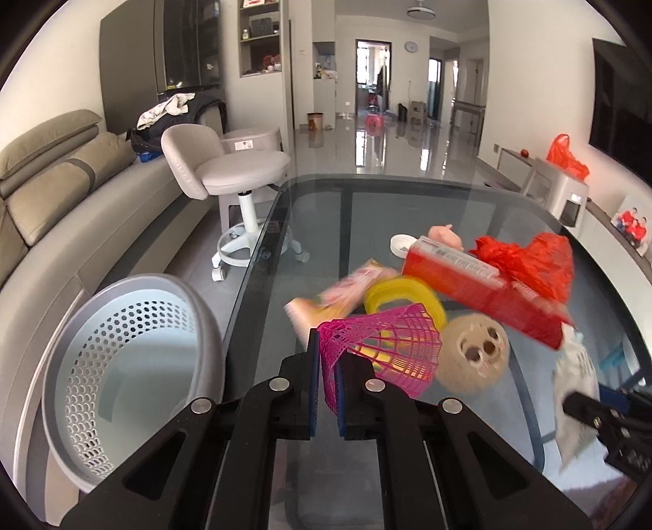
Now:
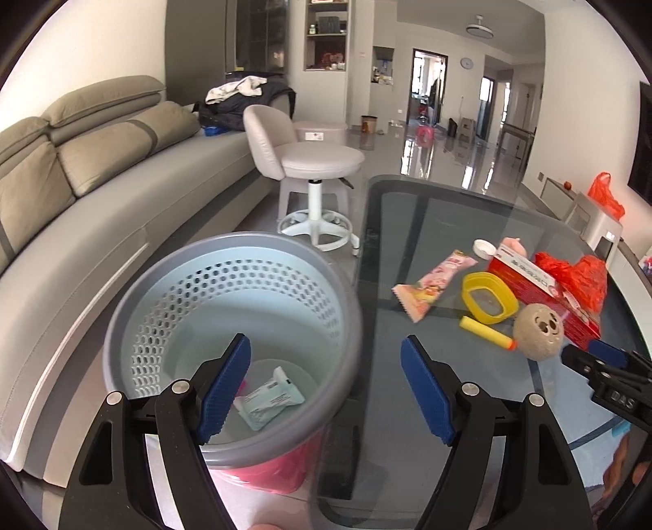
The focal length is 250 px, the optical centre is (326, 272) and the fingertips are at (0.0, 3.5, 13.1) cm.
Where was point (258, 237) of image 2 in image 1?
[148, 280]
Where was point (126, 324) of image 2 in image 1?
[56, 380]
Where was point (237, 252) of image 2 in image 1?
[136, 296]
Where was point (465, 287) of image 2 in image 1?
[373, 302]
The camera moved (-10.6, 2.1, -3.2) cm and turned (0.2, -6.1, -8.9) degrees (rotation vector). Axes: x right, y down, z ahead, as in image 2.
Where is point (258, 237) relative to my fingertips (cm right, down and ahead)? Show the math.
Match in image 1: (148, 280)
Lens distortion: too large to triangulate
Estimated depth ≈ 29.6 cm
Right of the camera ≈ -8.3 cm
Down from the camera ≈ -4.3 cm
From the fingertips = (right, down, depth) - fingertips = (-8.3, -4.3, 29.6) - (0.0, 3.5, 13.1) = (-8.3, -7.8, 16.5) cm
Between the fingers? no
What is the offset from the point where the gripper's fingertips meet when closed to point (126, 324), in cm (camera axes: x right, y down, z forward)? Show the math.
Match in image 1: (56, 380)
Lens distortion: too large to triangulate
Estimated depth ≈ 20.7 cm
Right of the camera ≈ -22.0 cm
Down from the camera ≈ 5.7 cm
From the fingertips = (right, down, depth) - fingertips = (-22.0, 5.7, 20.7) - (0.0, 3.5, 13.1) = (-22.0, 2.2, 7.6) cm
Between the fingers? no
